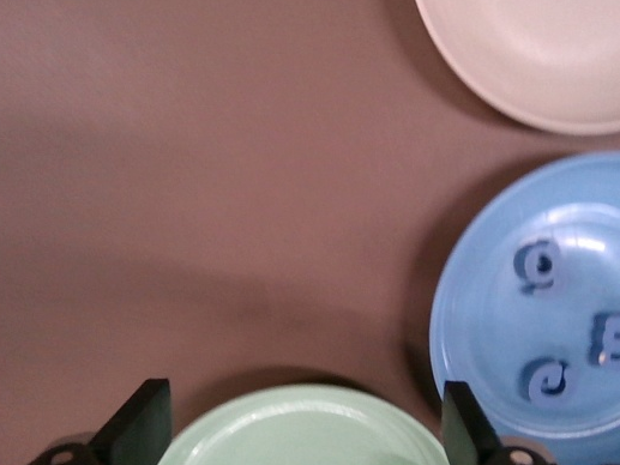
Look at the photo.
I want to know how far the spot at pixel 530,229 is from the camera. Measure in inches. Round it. The depth is 10 inches.
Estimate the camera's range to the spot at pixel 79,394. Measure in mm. About 284 millimetres from the camera.
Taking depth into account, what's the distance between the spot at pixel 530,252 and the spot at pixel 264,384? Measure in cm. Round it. Close to 18 centimetres.
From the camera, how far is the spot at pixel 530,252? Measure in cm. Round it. That's 26 centimetres.
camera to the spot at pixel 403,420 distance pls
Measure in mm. Looks like 263 millimetres.
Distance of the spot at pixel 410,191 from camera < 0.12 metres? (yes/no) no
